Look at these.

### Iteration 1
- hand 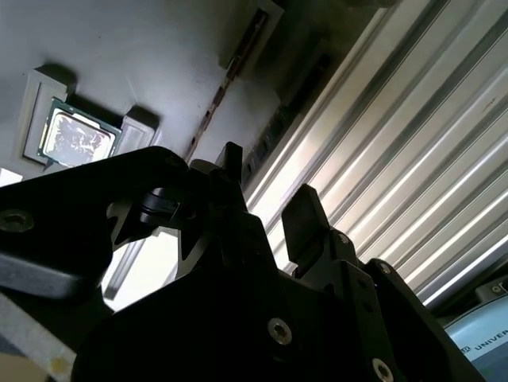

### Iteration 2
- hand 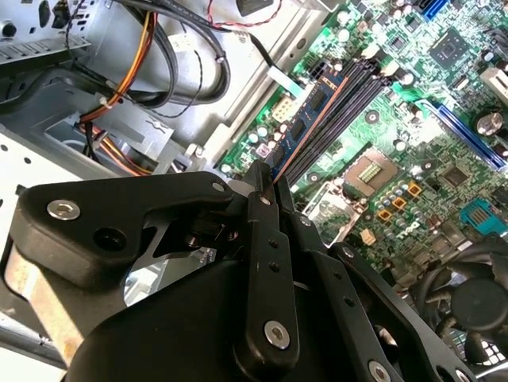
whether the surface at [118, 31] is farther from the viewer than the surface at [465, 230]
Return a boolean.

False

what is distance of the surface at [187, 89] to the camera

27.9 cm.

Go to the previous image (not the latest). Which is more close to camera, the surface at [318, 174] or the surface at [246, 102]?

The surface at [246, 102].

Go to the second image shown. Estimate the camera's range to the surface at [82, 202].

7.3 cm.

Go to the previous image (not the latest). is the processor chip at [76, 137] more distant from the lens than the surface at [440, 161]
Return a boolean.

False

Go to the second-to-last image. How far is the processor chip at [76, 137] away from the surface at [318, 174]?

14.8 cm.

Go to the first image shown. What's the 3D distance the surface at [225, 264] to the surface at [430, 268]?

25.1 cm.

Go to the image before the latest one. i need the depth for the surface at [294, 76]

17.3 cm.

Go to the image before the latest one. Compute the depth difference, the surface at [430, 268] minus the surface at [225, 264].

18.8 cm.

